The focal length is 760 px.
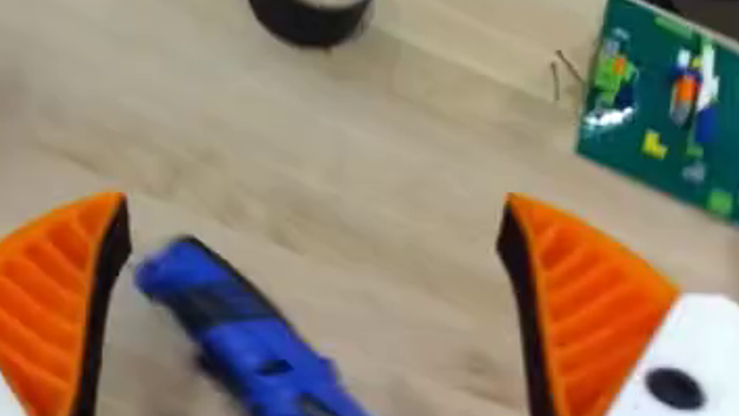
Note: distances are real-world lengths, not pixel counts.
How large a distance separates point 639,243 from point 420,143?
172 millimetres

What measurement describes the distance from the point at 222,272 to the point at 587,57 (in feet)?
1.147

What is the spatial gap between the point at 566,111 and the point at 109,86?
331mm

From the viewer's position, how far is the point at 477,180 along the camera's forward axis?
53.6cm

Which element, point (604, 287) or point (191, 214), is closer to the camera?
point (604, 287)

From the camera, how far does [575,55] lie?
60.6 cm

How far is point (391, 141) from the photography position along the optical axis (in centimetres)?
52.4

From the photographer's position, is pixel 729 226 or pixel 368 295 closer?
pixel 368 295

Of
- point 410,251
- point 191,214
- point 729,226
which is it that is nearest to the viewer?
point 191,214

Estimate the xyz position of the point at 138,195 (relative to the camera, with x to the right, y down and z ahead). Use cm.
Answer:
(-14.0, -0.8, 45.3)

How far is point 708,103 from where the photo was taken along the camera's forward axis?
62.1 cm

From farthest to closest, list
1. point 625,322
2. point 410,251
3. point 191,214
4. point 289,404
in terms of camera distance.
1. point 410,251
2. point 191,214
3. point 289,404
4. point 625,322

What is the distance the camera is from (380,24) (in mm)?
556

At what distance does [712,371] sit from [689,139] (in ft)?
1.693

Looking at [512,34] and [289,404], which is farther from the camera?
[512,34]

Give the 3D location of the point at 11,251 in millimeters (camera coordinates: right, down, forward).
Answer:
(-75, 9, 154)

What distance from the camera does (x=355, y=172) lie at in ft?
1.665

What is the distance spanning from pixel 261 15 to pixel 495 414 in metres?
0.299

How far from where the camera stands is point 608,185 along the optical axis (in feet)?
1.874

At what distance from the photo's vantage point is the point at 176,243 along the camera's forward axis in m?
0.418

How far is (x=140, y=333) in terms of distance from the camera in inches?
16.80

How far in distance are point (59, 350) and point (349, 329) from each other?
340 mm

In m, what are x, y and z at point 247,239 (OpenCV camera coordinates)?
(-0.076, 0.019, 0.466)
